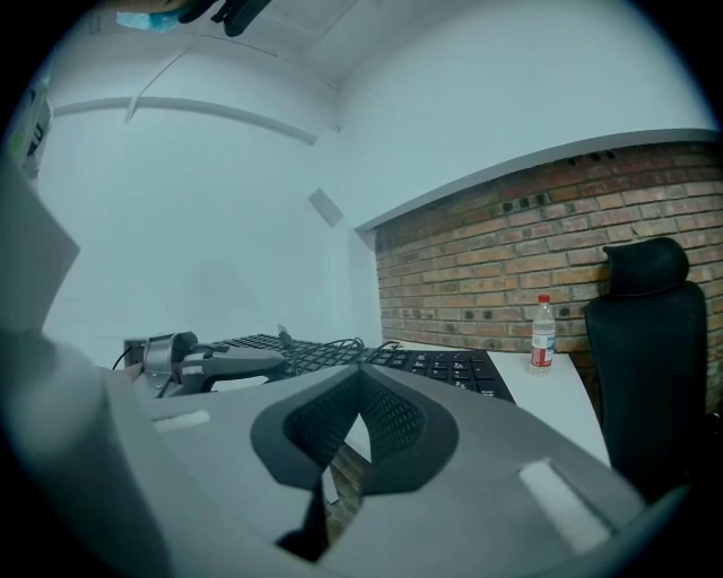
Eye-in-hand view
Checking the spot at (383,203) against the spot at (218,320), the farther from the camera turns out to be the spot at (383,203).
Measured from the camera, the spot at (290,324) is 86.1 cm away.
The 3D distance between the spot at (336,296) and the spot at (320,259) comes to 25.2 cm.
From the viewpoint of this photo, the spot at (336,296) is 105.8 cm away.
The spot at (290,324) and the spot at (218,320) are 35.9 cm apart.
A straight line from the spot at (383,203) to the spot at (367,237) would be 29.1 cm long.
